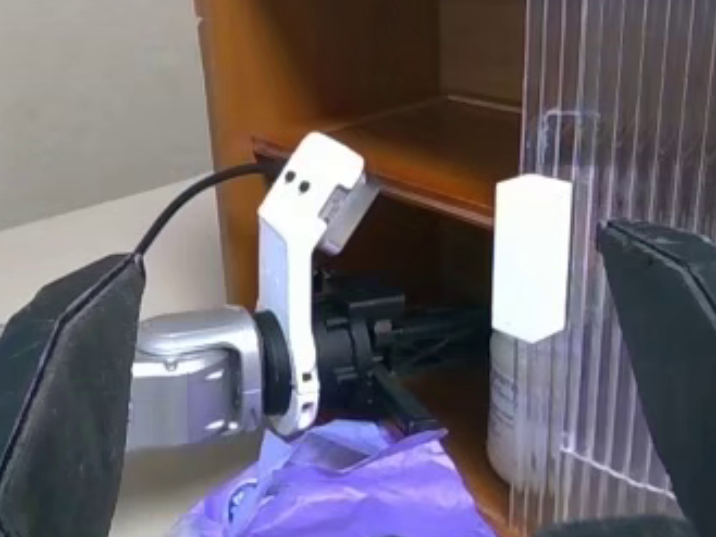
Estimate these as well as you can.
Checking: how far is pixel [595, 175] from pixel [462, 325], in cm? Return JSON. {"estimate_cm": 12.9}
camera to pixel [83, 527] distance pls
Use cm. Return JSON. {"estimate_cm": 8.1}
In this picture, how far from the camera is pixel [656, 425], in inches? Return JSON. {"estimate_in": 3.8}
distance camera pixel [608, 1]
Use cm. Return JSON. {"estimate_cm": 24.2}
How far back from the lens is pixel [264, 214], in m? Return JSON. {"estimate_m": 0.328}
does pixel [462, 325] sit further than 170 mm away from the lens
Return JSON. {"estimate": true}
